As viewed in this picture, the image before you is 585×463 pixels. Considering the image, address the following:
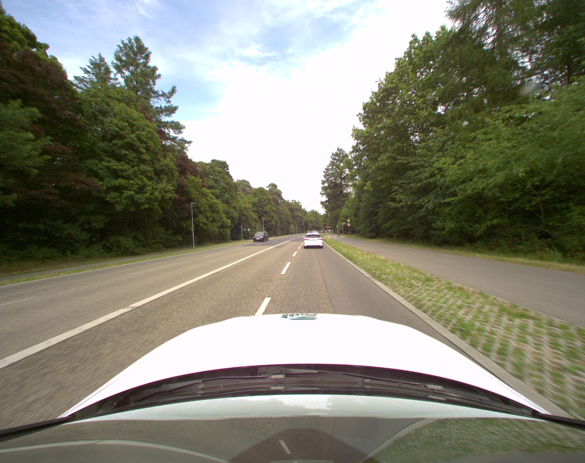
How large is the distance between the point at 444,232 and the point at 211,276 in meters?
13.2

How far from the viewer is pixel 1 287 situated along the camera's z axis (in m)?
6.86

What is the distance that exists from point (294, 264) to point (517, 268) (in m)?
8.04

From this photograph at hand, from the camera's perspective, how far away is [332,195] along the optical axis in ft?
226

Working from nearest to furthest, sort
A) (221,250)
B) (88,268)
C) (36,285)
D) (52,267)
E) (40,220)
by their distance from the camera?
1. (36,285)
2. (88,268)
3. (52,267)
4. (40,220)
5. (221,250)

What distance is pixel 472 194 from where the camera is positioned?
12.5 m

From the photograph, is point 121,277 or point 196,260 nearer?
point 121,277

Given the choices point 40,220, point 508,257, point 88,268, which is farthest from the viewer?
point 40,220

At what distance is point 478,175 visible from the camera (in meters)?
11.3

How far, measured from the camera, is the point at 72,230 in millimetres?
14787

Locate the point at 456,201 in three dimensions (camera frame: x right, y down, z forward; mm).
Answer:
(8721, -1543, 11967)

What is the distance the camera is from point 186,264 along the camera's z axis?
10.8 meters

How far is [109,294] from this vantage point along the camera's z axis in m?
5.57

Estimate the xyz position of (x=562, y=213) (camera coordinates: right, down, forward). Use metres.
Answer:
(11.60, -0.73, 9.55)

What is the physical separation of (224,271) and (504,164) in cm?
1377

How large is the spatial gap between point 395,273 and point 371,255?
5.22m

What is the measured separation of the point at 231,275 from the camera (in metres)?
7.74

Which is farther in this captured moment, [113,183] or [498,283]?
[113,183]

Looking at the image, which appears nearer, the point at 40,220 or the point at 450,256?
the point at 450,256

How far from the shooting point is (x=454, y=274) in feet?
22.7

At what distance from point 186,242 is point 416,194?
2705 centimetres

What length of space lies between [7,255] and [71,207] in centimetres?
453

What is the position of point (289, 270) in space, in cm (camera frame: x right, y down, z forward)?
(-27, 157, 857)
